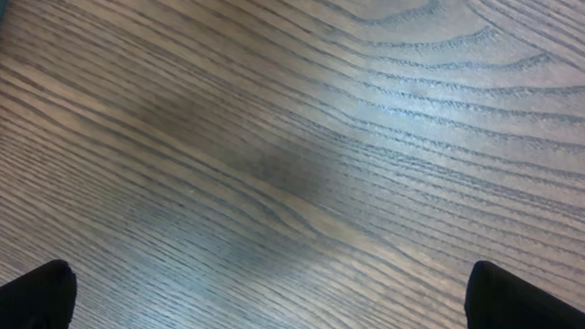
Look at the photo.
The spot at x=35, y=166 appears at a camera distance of 202mm.
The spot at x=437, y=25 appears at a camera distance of 191mm.
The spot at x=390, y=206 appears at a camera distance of 208mm.
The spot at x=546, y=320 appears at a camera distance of 72mm.
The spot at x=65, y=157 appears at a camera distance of 201mm.
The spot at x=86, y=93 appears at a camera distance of 195mm.
